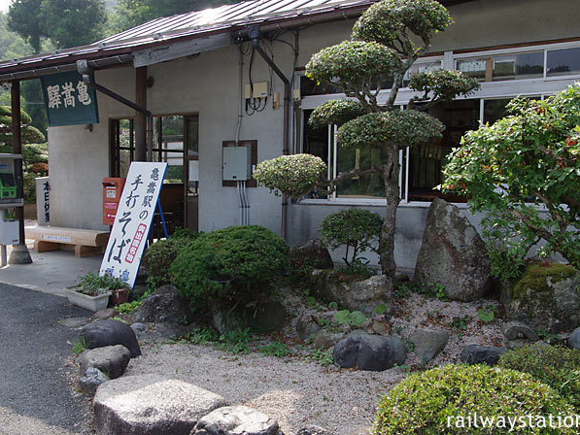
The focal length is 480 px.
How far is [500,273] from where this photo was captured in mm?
5441

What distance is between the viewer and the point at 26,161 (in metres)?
19.9

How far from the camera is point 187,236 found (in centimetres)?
759

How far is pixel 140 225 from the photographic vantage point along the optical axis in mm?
6718

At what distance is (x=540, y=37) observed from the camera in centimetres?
640

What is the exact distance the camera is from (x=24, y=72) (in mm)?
8367

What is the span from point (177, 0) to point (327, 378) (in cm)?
2796

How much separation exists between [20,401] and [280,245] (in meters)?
3.05

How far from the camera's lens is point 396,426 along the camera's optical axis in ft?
8.77

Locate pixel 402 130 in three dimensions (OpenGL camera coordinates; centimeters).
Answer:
(126, 97, -541)

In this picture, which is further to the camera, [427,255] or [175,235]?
[175,235]

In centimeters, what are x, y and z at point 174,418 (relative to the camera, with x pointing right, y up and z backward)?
(-78, -135, -325)

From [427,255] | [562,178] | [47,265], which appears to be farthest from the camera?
[47,265]

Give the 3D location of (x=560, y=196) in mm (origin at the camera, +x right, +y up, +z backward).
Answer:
(1814, 140, -3241)

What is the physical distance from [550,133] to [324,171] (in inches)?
124

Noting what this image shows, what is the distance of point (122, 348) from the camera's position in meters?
4.54

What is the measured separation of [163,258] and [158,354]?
1.86 m

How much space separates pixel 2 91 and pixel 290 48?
49.0 metres

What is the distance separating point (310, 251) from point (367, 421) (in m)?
3.57

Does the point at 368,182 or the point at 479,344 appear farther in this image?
the point at 368,182

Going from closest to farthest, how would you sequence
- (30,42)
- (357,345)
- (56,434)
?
(56,434) → (357,345) → (30,42)

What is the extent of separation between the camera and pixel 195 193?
10.6 m

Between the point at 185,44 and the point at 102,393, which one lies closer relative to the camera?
the point at 102,393
